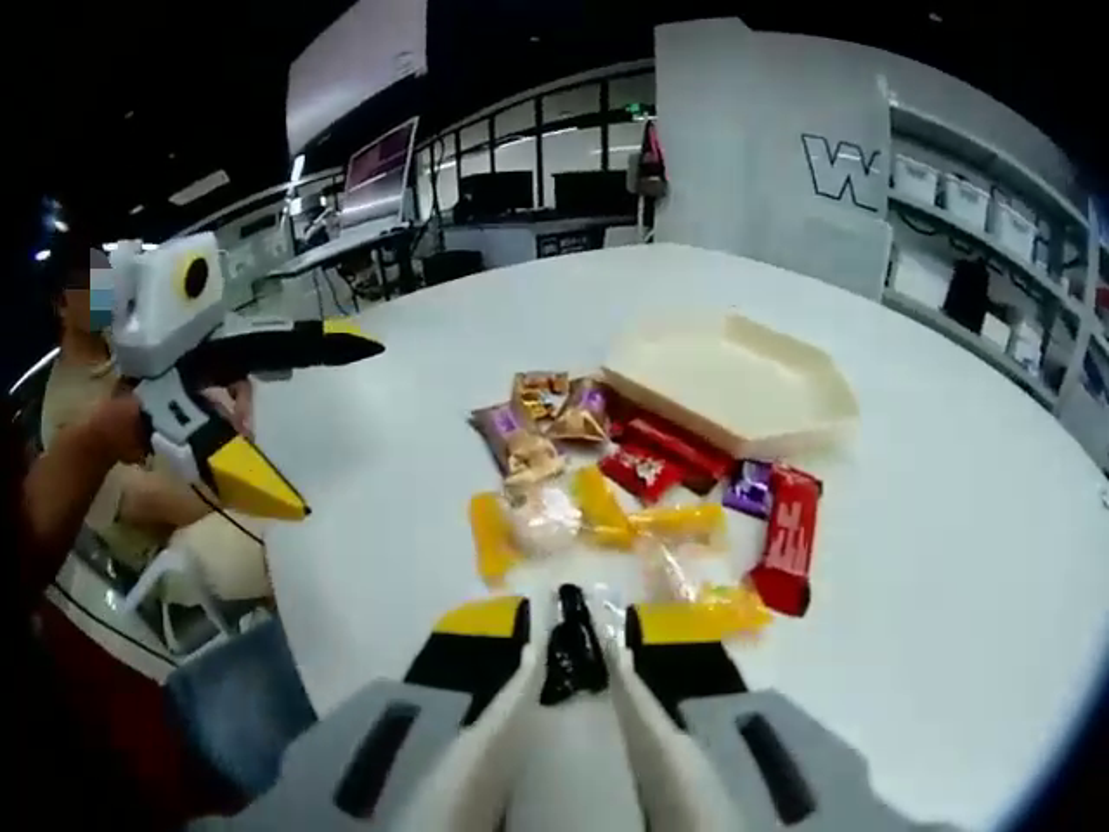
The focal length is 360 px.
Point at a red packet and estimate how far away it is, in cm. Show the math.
Position in the image: (636, 468)
Opposite edges: (626, 490), (654, 452)
Size in the image = sqrt((654 - 626)**2 + (490 - 452)**2) = 47 px
Physical size ~ 2.8 cm
Distance from the camera = focal length * physical size / size in the image = 360 * 2.8 / 47 = 21.4 cm
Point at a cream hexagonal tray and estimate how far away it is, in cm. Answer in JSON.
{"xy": [752, 389], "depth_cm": 28.1}
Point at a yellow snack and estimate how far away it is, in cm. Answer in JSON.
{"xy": [607, 520], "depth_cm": 17.3}
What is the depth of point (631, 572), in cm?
16.0
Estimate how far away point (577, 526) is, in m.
0.170
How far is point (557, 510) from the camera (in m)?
0.172
